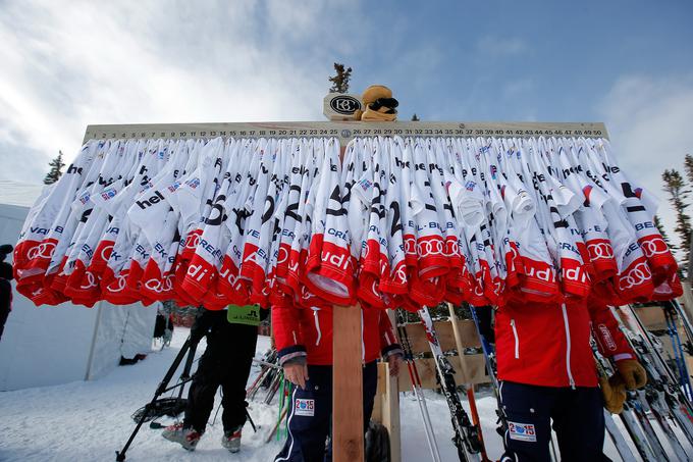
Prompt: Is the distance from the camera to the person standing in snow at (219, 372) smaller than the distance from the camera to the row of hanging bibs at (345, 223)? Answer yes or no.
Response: no

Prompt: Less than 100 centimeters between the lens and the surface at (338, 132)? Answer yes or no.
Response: no

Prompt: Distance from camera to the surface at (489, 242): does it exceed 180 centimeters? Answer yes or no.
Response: no

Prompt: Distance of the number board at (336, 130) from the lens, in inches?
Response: 60.5 inches

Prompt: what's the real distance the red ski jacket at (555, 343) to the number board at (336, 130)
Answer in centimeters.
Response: 130.4 centimeters

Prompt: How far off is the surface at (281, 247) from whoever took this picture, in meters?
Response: 1.274 meters

